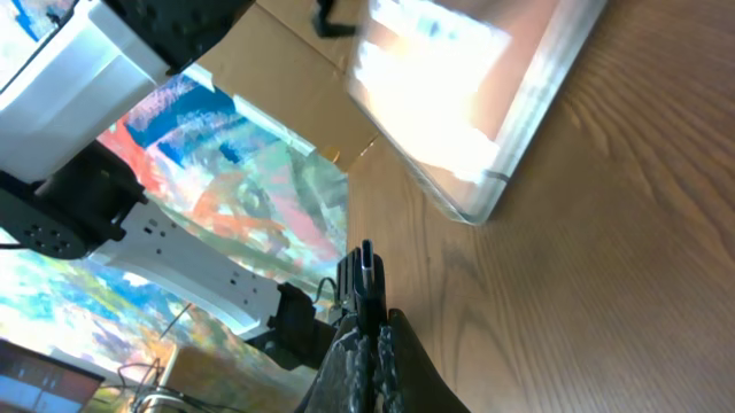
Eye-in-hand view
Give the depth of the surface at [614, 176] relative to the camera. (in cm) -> 36.5 cm
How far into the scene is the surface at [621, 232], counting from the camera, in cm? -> 33.0 cm
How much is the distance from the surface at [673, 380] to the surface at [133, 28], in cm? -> 42.1 cm
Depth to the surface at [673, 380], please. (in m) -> 0.251 m
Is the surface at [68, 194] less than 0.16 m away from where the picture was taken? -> No
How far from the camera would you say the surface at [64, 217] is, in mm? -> 325 mm
